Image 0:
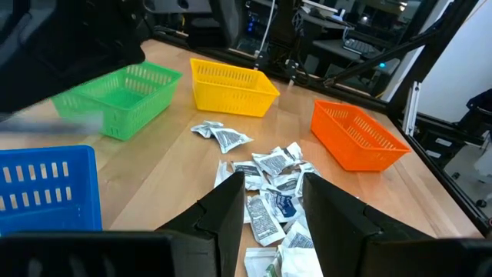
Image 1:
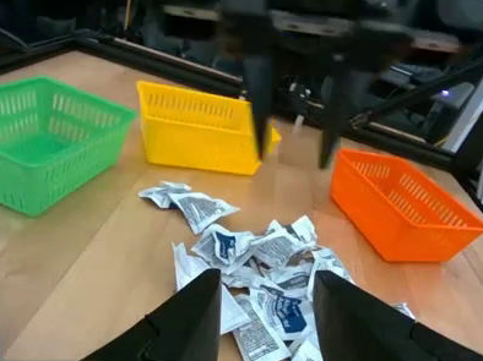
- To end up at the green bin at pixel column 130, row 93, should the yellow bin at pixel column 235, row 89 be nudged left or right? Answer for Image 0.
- left
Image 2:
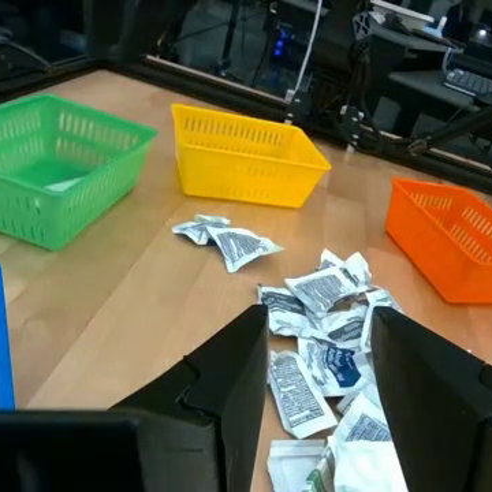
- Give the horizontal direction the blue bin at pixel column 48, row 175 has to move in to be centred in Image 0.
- right
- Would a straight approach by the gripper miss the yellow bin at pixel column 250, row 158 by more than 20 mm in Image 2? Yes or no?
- yes
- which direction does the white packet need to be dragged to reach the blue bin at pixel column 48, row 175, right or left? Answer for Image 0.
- left
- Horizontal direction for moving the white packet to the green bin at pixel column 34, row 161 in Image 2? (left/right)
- left
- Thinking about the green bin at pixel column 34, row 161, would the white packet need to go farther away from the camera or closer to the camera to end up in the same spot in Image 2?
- farther
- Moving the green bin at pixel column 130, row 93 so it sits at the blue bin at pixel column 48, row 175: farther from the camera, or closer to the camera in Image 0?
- closer
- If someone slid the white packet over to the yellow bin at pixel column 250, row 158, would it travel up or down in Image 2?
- up
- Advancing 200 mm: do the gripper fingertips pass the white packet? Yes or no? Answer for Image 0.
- yes
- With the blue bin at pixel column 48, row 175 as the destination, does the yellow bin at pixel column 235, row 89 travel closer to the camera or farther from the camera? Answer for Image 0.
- closer
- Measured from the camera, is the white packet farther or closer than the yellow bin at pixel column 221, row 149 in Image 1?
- closer
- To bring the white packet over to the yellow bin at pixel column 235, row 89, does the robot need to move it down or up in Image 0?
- up
